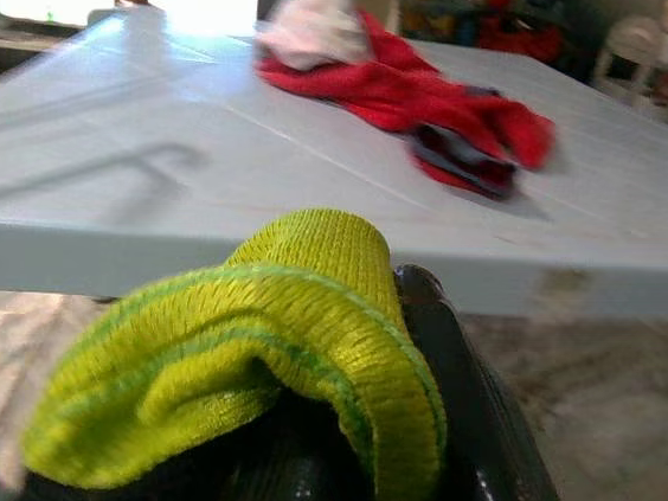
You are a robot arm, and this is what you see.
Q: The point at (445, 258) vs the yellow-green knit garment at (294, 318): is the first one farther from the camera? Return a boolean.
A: True
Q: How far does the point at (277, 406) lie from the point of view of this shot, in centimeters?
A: 5.8 centimeters
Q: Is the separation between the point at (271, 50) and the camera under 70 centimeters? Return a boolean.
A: True
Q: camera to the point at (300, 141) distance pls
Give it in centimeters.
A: 38.3 centimeters
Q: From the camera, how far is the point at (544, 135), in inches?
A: 16.8 inches
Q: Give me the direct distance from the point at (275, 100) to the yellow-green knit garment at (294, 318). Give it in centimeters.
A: 44.6 centimeters
